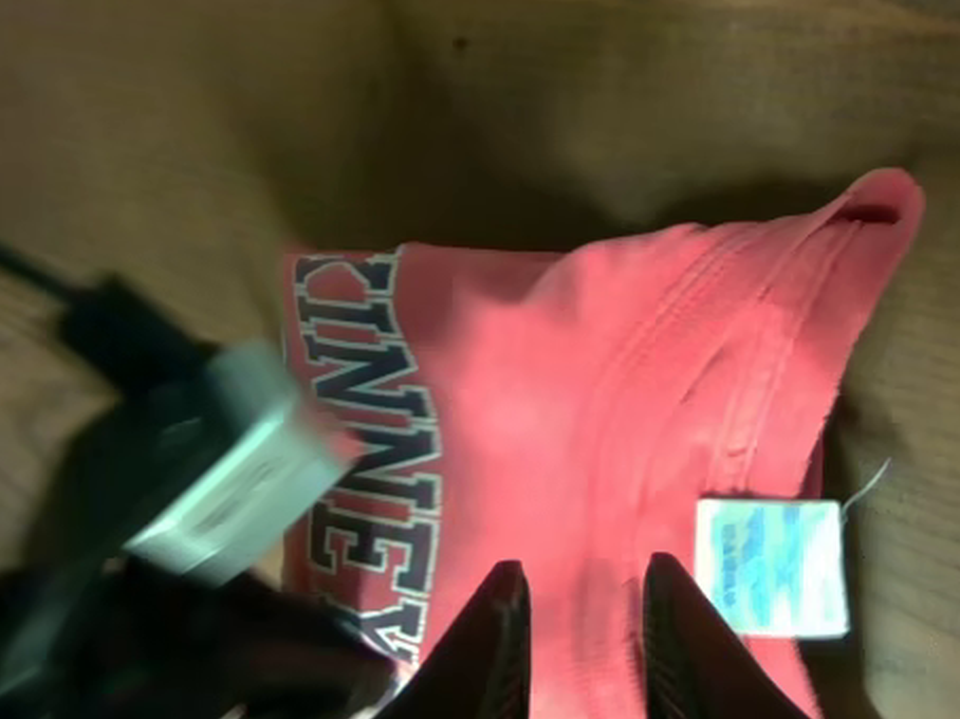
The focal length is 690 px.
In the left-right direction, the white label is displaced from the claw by 4 centimeters to the right.
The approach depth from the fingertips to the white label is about 6 centimeters.
